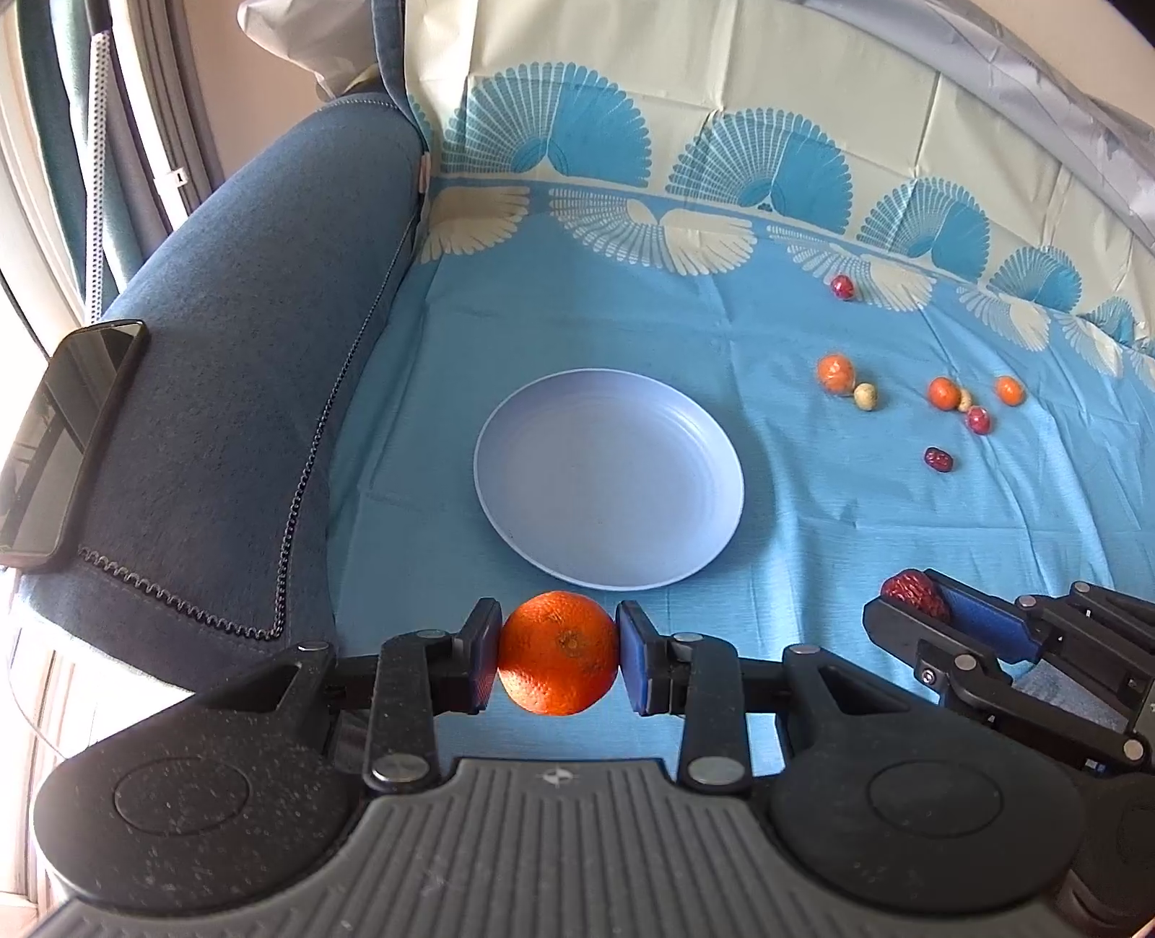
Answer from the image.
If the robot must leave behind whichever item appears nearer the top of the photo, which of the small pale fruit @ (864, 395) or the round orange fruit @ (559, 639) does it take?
the round orange fruit

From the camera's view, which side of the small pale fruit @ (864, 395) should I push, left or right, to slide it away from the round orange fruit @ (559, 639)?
left

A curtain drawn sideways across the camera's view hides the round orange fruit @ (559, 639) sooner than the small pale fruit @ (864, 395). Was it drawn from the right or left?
left

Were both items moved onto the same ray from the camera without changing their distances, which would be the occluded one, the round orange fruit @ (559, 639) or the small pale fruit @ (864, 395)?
the small pale fruit

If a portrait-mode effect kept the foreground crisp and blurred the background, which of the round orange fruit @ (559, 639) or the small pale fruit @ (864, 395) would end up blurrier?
the small pale fruit

